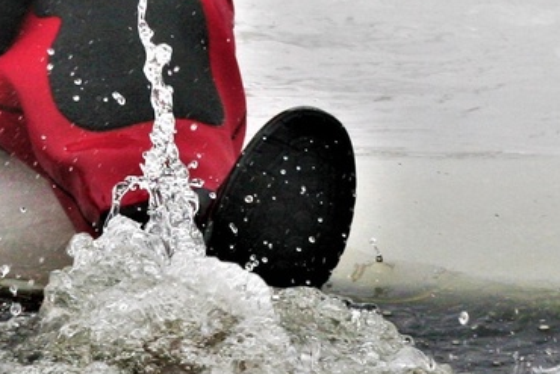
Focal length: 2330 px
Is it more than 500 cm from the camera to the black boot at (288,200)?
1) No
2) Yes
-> 1
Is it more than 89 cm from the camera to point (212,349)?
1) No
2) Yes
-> 2
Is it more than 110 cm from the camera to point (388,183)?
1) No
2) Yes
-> 2
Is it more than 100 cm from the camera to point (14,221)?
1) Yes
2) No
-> 1
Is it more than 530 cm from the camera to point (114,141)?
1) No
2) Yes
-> 1
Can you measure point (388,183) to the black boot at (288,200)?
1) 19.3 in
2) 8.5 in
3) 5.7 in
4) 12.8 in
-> 1
